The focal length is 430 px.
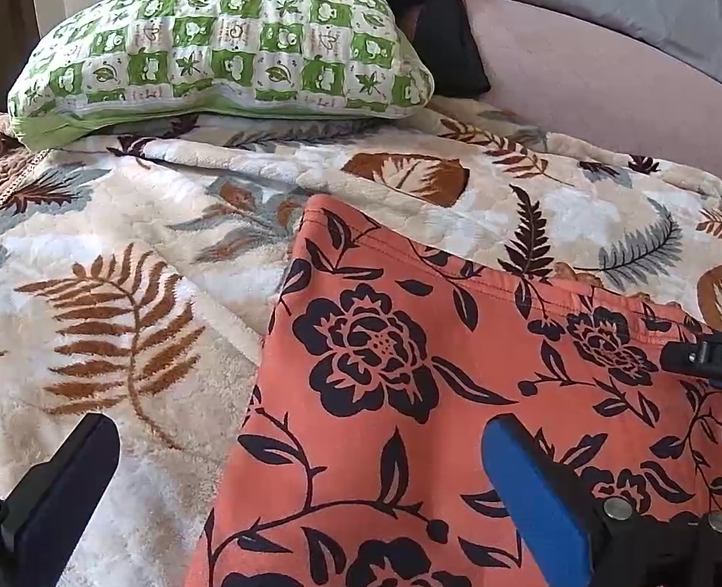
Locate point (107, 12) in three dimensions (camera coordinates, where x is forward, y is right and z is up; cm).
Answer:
(35.6, -27.9, 33.0)

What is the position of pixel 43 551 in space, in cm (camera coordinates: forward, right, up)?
(5.5, -5.9, -5.1)

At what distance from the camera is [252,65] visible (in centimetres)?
38.6

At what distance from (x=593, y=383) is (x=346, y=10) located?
0.42 metres

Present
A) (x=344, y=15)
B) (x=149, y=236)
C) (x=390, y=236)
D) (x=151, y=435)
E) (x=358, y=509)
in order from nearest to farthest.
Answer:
(x=358, y=509), (x=151, y=435), (x=390, y=236), (x=149, y=236), (x=344, y=15)

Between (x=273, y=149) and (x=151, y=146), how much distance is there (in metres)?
0.13

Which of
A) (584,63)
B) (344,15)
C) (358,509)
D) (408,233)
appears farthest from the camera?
(584,63)

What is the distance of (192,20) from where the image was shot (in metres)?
0.36

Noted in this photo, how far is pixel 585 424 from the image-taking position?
19.4cm

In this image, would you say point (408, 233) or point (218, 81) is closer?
point (408, 233)

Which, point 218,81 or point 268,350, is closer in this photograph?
point 268,350

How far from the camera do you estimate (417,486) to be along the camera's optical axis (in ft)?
0.55

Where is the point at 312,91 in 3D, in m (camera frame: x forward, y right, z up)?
(0.414, -0.045, 0.211)

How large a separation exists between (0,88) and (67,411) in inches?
36.62

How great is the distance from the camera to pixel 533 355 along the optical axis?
0.765 ft

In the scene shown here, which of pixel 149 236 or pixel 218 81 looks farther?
pixel 218 81

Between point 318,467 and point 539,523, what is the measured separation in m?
0.10

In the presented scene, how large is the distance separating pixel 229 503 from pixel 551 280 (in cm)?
24.8

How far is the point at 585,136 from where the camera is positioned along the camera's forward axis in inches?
20.96

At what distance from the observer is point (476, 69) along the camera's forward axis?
0.50m

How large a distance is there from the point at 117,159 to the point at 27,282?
19.2 centimetres

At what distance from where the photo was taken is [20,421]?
0.17 m

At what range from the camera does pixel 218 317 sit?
247mm
